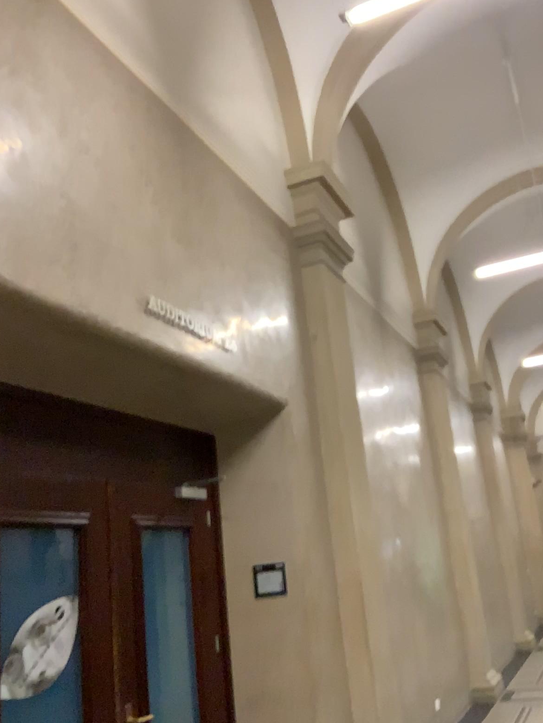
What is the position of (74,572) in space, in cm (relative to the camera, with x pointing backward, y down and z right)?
(-355, 99, -92)

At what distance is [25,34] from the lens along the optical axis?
3.14 metres

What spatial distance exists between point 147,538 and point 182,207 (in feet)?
6.00

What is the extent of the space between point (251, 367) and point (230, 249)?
777mm

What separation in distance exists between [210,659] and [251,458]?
1.27m

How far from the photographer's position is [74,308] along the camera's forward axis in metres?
3.09

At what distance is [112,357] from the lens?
3.50 m

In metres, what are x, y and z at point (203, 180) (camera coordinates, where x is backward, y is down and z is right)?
(-4.59, -1.11, -0.42)

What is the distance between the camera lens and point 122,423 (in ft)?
13.7

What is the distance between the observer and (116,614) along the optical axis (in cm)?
376

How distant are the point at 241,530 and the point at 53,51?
2.99m

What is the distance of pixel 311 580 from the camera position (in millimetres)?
4803

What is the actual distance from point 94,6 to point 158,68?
0.62m

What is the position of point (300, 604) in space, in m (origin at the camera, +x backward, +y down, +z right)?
(-4.73, 1.53, 0.18)

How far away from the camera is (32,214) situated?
2.94 metres

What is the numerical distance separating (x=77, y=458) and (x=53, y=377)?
19.3 inches

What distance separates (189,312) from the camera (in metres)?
4.03

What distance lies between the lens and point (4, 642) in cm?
308
